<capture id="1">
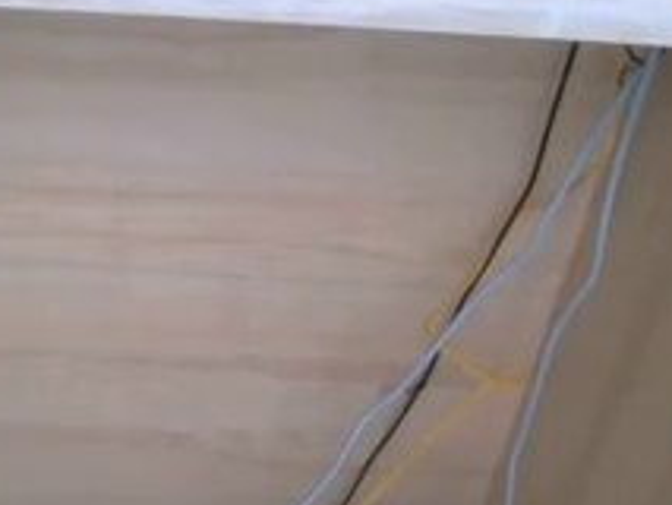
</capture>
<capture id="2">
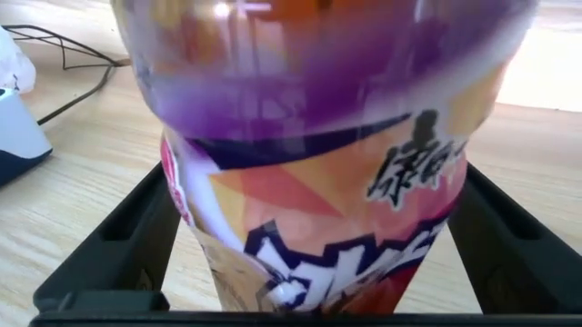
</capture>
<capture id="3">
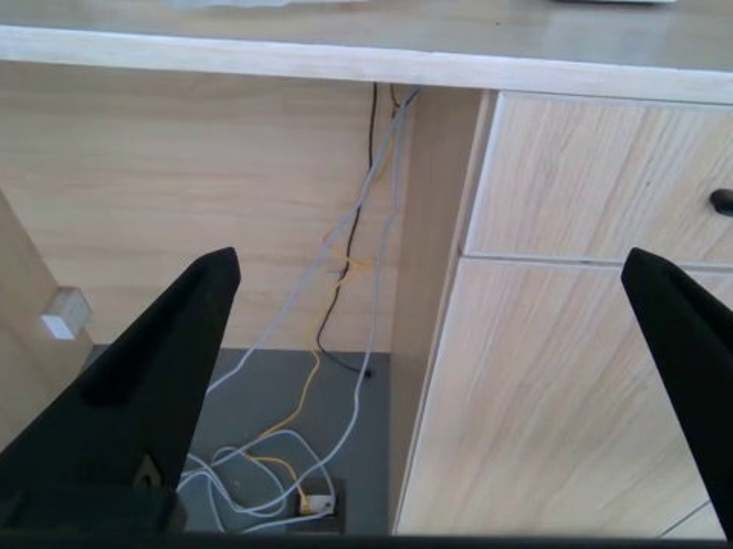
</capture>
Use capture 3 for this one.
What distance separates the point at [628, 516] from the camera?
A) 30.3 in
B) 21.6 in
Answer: A
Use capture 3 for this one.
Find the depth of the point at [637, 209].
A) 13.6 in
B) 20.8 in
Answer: A
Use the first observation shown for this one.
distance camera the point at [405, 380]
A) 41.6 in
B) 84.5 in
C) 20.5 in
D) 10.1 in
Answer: A
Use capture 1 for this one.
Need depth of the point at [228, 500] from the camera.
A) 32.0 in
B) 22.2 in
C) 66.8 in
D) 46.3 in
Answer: D
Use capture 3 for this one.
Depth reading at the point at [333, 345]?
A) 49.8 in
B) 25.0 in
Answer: A
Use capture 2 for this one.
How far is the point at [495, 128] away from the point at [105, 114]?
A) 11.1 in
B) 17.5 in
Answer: B
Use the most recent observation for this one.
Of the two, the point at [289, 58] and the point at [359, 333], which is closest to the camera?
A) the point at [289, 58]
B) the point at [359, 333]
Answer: A
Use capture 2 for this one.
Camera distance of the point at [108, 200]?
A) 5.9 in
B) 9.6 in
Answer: B
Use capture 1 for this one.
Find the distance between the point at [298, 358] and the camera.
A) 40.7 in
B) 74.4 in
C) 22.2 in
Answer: A
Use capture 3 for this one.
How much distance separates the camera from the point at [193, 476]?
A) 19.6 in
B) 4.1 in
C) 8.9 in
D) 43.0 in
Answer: D
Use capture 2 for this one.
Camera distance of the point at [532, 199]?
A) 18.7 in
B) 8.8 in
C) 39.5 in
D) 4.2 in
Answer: B
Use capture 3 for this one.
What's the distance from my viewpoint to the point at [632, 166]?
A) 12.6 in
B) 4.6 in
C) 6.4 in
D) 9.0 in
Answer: A
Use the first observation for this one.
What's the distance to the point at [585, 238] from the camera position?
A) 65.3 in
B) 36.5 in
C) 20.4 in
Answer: B
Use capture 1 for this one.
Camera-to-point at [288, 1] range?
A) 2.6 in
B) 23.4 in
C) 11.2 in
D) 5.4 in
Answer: C
